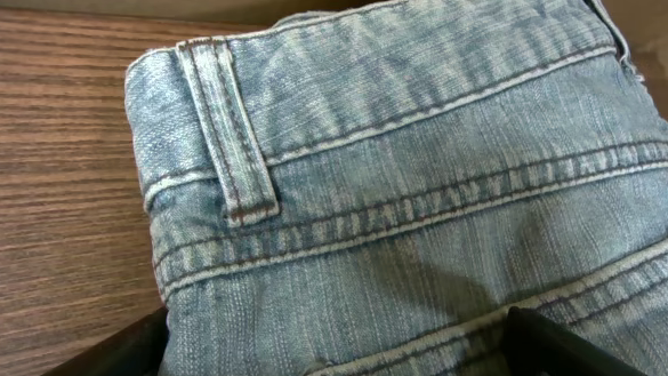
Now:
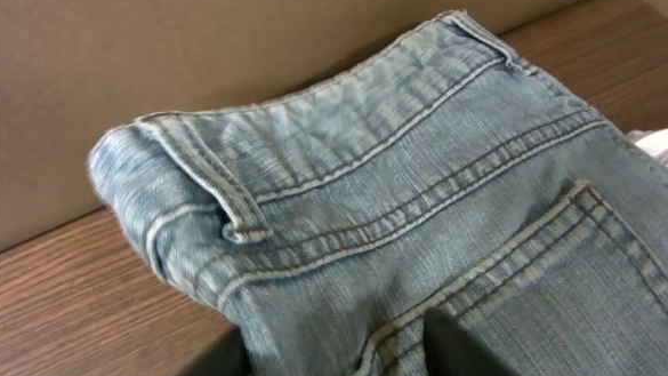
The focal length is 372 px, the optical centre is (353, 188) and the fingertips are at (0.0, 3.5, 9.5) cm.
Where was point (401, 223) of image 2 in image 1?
[472, 199]
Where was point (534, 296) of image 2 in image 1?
[628, 341]
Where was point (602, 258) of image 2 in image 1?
out of view
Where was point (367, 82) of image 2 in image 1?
[477, 7]
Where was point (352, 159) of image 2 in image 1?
[430, 104]
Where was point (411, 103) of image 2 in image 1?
[525, 54]
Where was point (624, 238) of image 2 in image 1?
out of view
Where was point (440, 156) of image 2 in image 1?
[543, 130]
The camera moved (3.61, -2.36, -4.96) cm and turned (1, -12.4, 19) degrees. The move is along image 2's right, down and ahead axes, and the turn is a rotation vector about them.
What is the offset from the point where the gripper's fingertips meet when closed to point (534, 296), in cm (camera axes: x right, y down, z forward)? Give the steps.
In image 1: (628, 341)
Lens distortion: small
With the camera's turn undone = (628, 341) rotated by (-1, 12.4, -19) degrees = (830, 248)
Shift in x = 830 − 534 = 296 px
Pixels from centre = 830 − 353 = 477 px
Depth = (focal length × move right − pixels from centre × move ahead) ÷ shift = (372 × 3.61 − 477 × (-4.96)) ÷ 296 = (1342.92 − (-2365.92)) ÷ 296 = 3708.84 ÷ 296 = 12.5 cm
Right of the camera = (x − centre x) × depth ÷ focal length = (534 − 353) × 12.5 ÷ 372 = 6.1 cm
Down from the camera = (y − centre y) × depth ÷ focal length = (296 − 188) × 12.5 ÷ 372 = 3.6 cm
Offset = (right, down, depth) − fingertips = (6.1, 3.6, 12.5) − (0.0, 3.5, 9.5) = (6.1, 0.1, 3.0) cm
Between the fingers? no
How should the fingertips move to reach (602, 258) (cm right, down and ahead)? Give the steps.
In image 1: out of view, so can't triangulate
Depth by eye ≈ 12.6 cm
Right of the camera = (x − centre x) × depth ÷ focal length = (602 − 353) × 12.6 ÷ 372 = 8.4 cm
Down from the camera = (y − centre y) × depth ÷ focal length = (258 − 188) × 12.6 ÷ 372 = 2.4 cm
Offset = (right, down, depth) − fingertips = (8.4, 2.4, 12.6) − (0.0, 3.5, 9.5) = (8.4, -1.1, 3.1) cm
Between the fingers? no
